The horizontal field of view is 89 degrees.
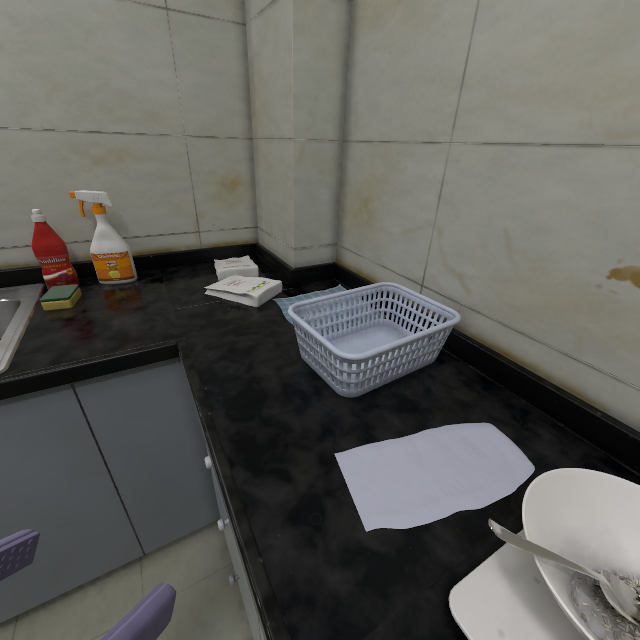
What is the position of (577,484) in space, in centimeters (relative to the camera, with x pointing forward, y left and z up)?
(34.4, -27.5, -17.6)

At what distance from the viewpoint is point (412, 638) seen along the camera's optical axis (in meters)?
0.300

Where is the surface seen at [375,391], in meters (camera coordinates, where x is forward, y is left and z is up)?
(0.601, -0.104, -0.134)

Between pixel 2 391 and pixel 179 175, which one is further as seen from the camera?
pixel 179 175

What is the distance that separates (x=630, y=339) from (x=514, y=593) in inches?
14.62

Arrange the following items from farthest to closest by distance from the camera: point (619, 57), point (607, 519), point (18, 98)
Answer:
point (18, 98) → point (619, 57) → point (607, 519)

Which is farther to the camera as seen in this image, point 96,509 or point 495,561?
point 96,509

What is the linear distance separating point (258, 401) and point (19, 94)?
99.4 centimetres

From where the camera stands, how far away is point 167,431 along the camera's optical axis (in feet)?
2.731

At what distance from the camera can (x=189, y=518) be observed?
3.322 ft

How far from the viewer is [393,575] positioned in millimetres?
344

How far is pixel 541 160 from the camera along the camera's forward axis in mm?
504

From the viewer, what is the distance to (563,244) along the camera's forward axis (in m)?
0.502

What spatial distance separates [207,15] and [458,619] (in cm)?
138.0

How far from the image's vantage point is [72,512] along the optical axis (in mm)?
798

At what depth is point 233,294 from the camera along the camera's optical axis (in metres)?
0.925

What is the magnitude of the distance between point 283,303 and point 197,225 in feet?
1.633

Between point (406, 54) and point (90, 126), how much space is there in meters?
0.854

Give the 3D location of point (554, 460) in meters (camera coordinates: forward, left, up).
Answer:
(0.479, -0.349, -0.209)

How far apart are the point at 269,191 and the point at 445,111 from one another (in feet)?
2.006

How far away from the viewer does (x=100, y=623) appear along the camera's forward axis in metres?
0.864

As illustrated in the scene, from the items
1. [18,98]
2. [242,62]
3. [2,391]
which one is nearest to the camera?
[2,391]

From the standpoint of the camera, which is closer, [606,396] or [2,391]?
[606,396]
